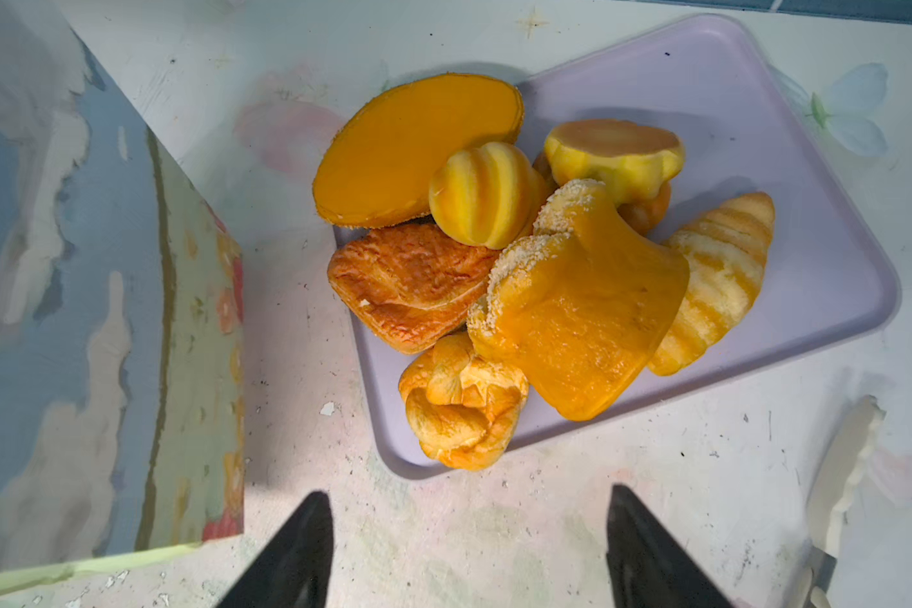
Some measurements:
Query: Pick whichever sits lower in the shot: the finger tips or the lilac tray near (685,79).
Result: the finger tips
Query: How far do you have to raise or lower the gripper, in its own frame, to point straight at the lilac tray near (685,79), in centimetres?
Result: up: 5.1 cm
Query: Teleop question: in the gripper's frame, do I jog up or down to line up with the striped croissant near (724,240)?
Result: down
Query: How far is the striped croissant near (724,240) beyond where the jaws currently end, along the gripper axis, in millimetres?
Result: 204 mm
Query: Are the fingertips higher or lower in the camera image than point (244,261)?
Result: lower
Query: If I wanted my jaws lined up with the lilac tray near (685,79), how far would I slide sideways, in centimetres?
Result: right: 19.7 cm
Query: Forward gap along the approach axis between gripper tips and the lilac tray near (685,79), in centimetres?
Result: 33.9 cm
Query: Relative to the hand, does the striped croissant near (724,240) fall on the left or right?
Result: right
